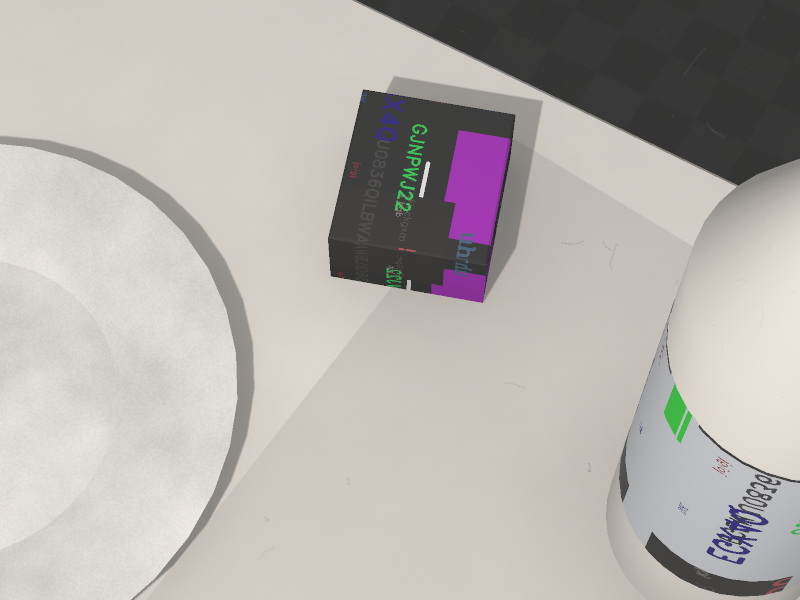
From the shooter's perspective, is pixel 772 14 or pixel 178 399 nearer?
pixel 178 399

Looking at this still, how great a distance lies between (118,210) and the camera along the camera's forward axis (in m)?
0.644

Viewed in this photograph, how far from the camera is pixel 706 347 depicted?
43.4 cm

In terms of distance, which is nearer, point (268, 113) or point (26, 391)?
point (26, 391)

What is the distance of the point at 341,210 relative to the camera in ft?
2.045

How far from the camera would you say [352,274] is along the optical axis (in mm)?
642

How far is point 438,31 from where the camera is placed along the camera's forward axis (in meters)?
1.499

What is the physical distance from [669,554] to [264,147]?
0.754 ft

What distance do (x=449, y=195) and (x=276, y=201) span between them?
7.3 centimetres

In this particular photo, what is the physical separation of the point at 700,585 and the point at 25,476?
0.234 meters

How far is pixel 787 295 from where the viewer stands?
40.7cm

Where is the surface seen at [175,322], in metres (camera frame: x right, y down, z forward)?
(-0.080, 0.008, 0.627)

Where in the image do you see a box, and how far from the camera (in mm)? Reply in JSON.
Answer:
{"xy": [421, 195], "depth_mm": 626}

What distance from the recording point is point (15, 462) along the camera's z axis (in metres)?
0.613

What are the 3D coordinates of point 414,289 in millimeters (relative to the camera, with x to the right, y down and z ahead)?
(5, -4, 644)

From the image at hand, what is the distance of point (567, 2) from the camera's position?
1.512 m

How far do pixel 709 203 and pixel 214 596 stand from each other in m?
0.236

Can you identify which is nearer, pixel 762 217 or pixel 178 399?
pixel 762 217
